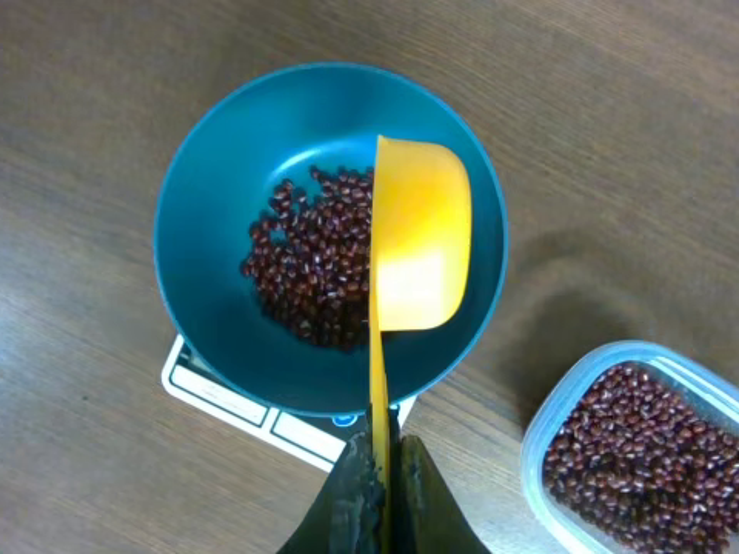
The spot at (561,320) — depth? It's about 33.3 cm away.
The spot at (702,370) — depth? It's about 25.6 cm away.
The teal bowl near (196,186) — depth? It's about 26.0 cm away.
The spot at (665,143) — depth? It's about 33.4 cm away.
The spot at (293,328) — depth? It's about 29.7 cm away.
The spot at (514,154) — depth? It's about 33.8 cm away.
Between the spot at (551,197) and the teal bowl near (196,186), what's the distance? Just about 22.7 cm.
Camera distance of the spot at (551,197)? About 33.6 cm.
